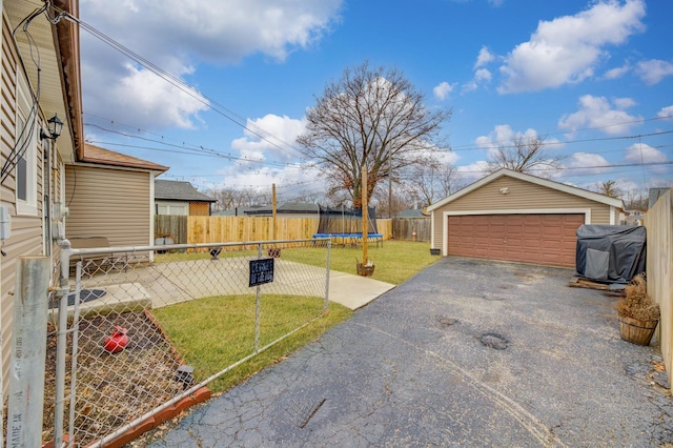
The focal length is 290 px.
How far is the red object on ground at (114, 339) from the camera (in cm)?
302.1
